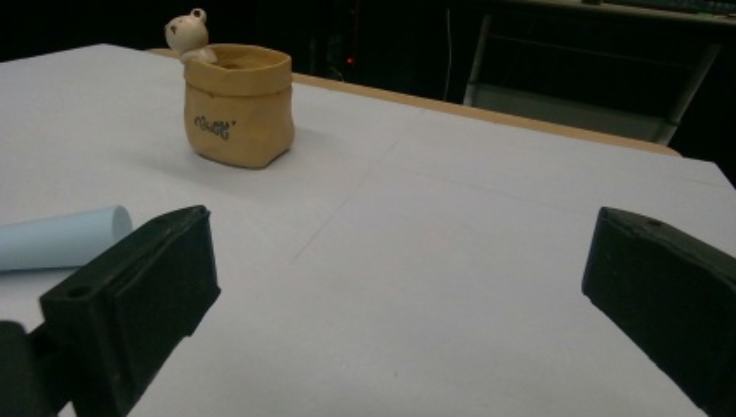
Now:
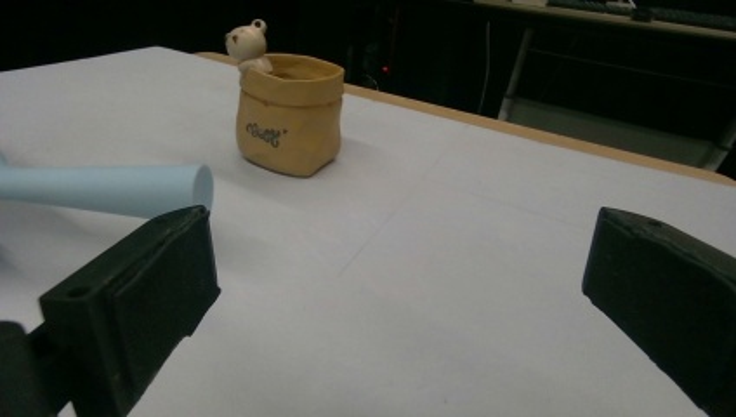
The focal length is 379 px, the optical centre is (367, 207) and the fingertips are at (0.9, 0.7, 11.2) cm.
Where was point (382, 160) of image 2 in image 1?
[338, 148]
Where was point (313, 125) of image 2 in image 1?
[262, 115]
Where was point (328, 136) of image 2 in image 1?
[279, 125]
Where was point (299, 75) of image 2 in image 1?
[245, 65]
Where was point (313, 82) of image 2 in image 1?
[258, 71]
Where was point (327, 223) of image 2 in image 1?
[280, 212]
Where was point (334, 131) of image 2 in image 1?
[285, 120]
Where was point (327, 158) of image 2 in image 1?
[281, 149]
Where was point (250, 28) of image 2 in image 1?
[189, 18]
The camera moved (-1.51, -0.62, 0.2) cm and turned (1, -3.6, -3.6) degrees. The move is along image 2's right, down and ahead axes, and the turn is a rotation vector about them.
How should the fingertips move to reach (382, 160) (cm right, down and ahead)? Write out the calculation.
Same point in image 1: (338, 148)
Lens distortion: small
With the camera's turn undone = (338, 148) rotated by (-1, 3.6, 3.6) degrees = (365, 154)
Disparity in x = 365 − 382 = -17 px
Pixels from centre = 365 − 367 = -2 px
Depth = (focal length × move right − pixels from centre × move ahead) ÷ disparity = (379 × (-1.51) − (-2) × 0.2) ÷ (-17) = (-572.29 − (-0.4)) ÷ (-17) = -571.89 ÷ (-17) = 33.6 cm
Right of the camera = (x − centre x) × depth ÷ focal length = (382 − 367) × 33.6 ÷ 379 = 1.3 cm
Down from the camera = (y − centre y) × depth ÷ focal length = (160 − 207) × 33.6 ÷ 379 = -4.2 cm
Offset = (right, down, depth) − fingertips = (1.3, -4.2, 33.6) − (0.9, 0.7, 11.2) = (0.4, -4.9, 22.4) cm
Is that point where the fingertips would close? no
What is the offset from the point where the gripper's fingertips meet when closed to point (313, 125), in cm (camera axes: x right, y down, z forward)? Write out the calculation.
Same point in image 1: (262, 115)
Lens distortion: small
With the camera's turn undone = (262, 115) rotated by (-1, 3.6, 3.6) degrees = (293, 118)
Disparity in x = 293 − 313 = -20 px
Pixels from centre = 293 − 367 = -74 px
Depth = (focal length × move right − pixels from centre × move ahead) ÷ disparity = (379 × (-1.51) − (-74) × 0.2) ÷ (-20) = (-572.29 − (-14.8)) ÷ (-20) = -557.49 ÷ (-20) = 27.9 cm
Right of the camera = (x − centre x) × depth ÷ focal length = (313 − 367) × 27.9 ÷ 379 = -4.0 cm
Down from the camera = (y − centre y) × depth ÷ focal length = (125 − 207) × 27.9 ÷ 379 = -6.0 cm
Offset = (right, down, depth) − fingertips = (-4.0, -6.0, 27.9) − (0.9, 0.7, 11.2) = (-4.9, -6.7, 16.7) cm
Is that point where the fingertips would close? no
